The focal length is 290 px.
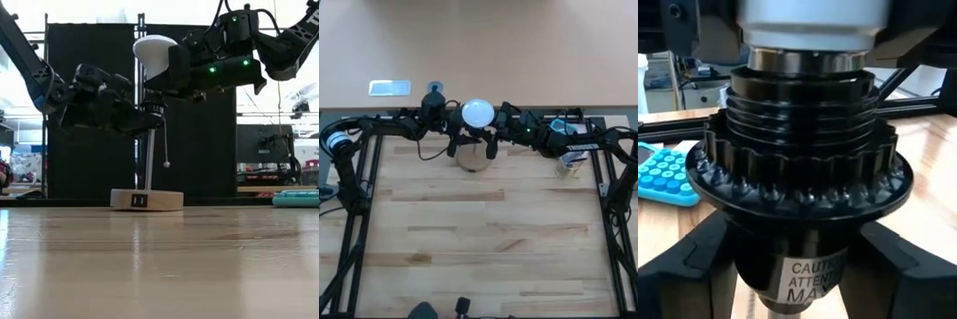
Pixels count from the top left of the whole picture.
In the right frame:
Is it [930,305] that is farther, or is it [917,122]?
[917,122]

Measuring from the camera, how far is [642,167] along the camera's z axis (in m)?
0.384

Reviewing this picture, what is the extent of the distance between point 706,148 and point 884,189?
0.147 feet

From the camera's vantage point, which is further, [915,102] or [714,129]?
[915,102]

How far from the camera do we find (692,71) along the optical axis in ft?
11.190

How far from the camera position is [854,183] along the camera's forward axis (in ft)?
0.216

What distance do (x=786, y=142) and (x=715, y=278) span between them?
3.4 cm

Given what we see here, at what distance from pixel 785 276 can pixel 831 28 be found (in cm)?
5.7

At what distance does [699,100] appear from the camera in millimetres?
2951

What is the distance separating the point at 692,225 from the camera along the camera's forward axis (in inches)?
13.10

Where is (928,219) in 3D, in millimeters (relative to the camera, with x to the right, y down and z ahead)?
(161, 75, 381)

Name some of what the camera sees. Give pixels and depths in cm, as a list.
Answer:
- blue calculator [648,173]: 37.4 cm
- black ribbed socket [799,151]: 6.2 cm

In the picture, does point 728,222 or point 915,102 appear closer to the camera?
point 728,222

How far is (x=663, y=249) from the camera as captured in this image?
0.970ft

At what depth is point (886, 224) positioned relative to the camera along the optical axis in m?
0.365

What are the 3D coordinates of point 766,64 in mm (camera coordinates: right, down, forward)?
(-7, -21, 62)

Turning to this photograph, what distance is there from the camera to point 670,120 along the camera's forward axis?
55.8 centimetres

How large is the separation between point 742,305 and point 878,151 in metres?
0.237
